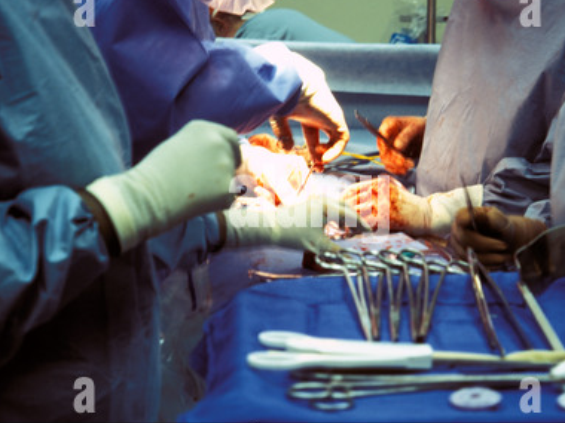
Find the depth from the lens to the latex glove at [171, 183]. Somewhere near 117.3 centimetres.
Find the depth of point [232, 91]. Somewhere near 166.6 centimetres.
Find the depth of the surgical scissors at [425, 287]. Somewhere near 123.5 centimetres.
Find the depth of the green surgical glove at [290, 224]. Somewhere near 142.6 centimetres.
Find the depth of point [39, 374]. Somewhere near 116.9 centimetres.
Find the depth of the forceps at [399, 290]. Somewhere near 124.2 centimetres.
